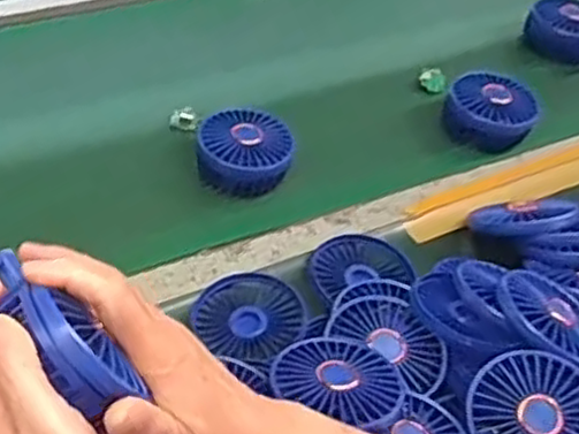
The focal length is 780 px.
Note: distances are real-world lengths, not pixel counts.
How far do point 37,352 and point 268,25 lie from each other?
27.52 inches

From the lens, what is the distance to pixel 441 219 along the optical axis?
0.723 metres

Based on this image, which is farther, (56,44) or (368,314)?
(56,44)

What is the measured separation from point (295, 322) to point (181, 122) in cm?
26.6

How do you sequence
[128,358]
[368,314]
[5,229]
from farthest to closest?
1. [5,229]
2. [368,314]
3. [128,358]

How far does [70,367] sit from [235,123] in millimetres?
417

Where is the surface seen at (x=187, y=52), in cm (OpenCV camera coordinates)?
(-11.2, -17.4, 84.1)

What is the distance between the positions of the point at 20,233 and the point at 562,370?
0.474m

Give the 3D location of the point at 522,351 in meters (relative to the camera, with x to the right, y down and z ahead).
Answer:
(0.151, 0.091, 0.555)

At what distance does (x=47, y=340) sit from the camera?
0.340 m

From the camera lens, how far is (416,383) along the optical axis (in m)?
0.579

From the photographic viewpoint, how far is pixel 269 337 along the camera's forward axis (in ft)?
1.941

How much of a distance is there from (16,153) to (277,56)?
37.8cm

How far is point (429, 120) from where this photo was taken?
2.838 feet

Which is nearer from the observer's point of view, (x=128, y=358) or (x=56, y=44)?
(x=128, y=358)

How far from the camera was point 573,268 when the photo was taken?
26.51 inches

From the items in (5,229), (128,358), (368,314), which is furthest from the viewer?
(5,229)

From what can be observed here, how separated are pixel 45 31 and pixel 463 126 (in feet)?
1.374

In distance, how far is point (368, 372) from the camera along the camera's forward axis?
0.541 meters

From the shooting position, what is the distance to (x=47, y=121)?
732mm

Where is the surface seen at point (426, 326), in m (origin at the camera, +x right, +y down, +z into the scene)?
(0.096, 0.080, 0.593)

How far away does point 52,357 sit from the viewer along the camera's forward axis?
0.339 m
